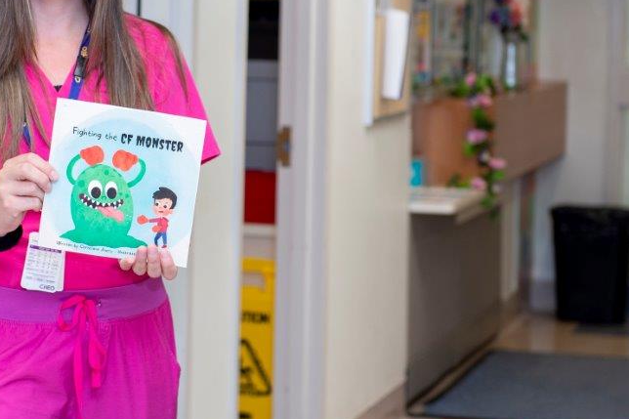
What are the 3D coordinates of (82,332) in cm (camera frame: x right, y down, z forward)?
(-33, 18, 210)

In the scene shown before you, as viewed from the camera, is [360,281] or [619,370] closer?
[360,281]

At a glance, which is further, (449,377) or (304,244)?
(449,377)

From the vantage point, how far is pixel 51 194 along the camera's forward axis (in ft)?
6.52

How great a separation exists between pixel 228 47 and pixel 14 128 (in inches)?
70.0

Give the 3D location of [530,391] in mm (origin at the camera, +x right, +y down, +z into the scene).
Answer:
(862, 725, 6010)

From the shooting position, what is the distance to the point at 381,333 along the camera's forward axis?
17.5 ft

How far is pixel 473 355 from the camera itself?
661 cm

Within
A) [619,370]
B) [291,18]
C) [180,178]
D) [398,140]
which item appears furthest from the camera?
[619,370]

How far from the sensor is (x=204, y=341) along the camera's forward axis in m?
3.81

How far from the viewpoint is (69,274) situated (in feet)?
6.92

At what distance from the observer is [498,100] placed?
6.14m

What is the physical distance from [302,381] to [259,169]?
766 mm

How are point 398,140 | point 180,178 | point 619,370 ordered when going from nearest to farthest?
1. point 180,178
2. point 398,140
3. point 619,370

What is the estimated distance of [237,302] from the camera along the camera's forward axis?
393 centimetres

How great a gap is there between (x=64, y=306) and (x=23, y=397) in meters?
0.14

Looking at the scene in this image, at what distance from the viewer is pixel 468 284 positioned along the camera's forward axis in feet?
21.3

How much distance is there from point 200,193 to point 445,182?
92.8 inches

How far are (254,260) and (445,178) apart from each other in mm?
1355

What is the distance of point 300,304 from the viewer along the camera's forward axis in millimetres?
4638

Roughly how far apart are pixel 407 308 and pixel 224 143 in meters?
2.04

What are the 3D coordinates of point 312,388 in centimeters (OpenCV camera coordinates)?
(-1, 56, 468)

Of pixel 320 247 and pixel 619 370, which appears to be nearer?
pixel 320 247
